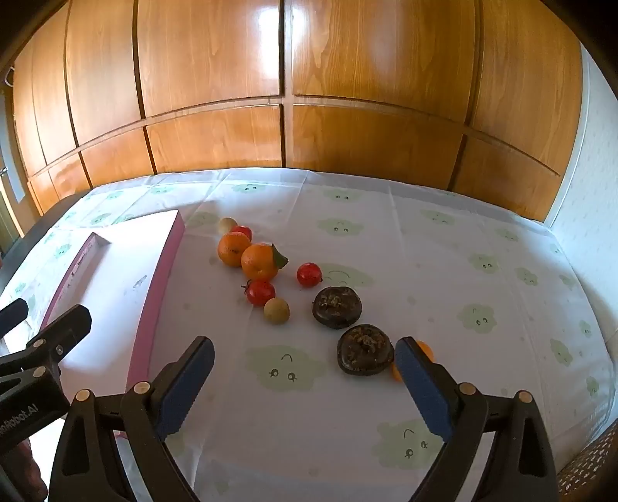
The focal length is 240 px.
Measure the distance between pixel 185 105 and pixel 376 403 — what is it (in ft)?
2.061

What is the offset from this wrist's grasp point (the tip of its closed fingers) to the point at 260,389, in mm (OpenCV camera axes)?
(-37, 61, 45)

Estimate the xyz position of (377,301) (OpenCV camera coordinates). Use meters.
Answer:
(0.078, 0.033, 0.244)

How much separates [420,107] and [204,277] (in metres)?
0.483

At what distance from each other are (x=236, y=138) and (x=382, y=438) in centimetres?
56.5

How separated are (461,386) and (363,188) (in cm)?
41.1

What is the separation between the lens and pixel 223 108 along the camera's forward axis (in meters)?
0.405

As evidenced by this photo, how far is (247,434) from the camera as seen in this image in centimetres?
14.6

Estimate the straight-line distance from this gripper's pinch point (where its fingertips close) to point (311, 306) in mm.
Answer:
108

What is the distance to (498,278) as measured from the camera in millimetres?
271

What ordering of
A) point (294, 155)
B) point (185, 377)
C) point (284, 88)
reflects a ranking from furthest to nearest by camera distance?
point (294, 155) → point (284, 88) → point (185, 377)

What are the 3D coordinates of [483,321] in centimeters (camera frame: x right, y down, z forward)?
(21.6, 6.2, 22.2)

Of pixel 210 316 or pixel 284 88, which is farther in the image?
pixel 284 88

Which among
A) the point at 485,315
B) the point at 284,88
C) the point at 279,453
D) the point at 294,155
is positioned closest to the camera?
the point at 279,453

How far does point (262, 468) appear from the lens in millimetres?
127

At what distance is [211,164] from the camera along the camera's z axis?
50.4cm

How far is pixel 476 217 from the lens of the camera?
15.17 inches

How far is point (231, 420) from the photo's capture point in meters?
0.153

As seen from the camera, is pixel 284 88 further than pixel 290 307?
Yes

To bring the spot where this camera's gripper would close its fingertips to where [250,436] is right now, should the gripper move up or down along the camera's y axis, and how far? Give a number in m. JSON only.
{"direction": "down", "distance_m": 0.090}

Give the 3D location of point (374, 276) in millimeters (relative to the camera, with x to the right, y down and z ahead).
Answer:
(83, 8, 270)

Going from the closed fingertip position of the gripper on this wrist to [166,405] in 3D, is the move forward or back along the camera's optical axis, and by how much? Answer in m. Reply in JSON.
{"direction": "back", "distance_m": 0.069}

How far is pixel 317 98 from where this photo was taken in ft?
1.236

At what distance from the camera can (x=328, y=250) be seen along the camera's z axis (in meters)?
0.299

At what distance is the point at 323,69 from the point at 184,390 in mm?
500

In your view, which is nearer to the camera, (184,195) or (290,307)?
(290,307)

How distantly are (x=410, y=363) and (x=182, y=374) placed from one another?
0.307 feet
